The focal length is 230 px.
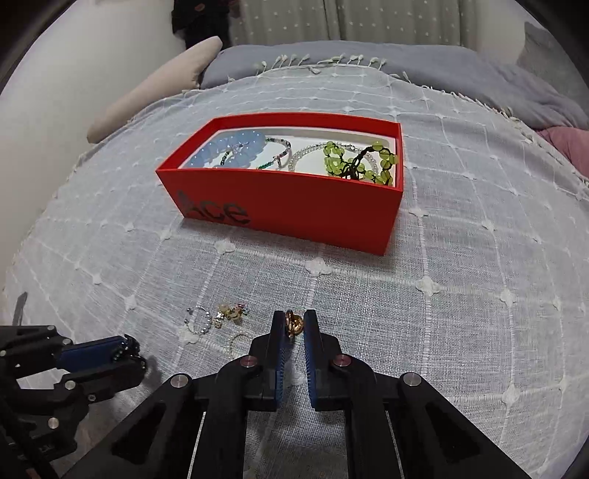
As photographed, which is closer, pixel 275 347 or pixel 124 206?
pixel 275 347

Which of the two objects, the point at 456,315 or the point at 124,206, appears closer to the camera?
the point at 456,315

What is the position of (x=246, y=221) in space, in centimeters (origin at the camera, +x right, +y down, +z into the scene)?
(-3.7, -2.9, 16.6)

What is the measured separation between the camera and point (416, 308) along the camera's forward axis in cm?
12.0

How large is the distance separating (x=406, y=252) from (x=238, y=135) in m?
0.18

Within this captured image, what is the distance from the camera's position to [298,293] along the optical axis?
13.8 centimetres

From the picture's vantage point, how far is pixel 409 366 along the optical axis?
10.3 cm

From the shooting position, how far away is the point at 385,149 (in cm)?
10.6

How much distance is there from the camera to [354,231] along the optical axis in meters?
0.14

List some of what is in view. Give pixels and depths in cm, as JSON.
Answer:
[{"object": "open red cardboard box", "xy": [294, 206], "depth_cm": 13.5}, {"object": "grey-white grid-woven cotton throw", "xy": [460, 294], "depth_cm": 11.9}]

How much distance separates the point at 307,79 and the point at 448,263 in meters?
0.55

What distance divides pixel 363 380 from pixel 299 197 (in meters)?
0.10

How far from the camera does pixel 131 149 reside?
367mm

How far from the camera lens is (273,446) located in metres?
0.09

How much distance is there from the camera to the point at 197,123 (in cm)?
34.9

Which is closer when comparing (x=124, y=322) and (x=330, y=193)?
(x=330, y=193)

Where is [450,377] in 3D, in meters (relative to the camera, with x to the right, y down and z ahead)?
(0.086, 0.065, 0.093)

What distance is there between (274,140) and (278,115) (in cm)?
2.7
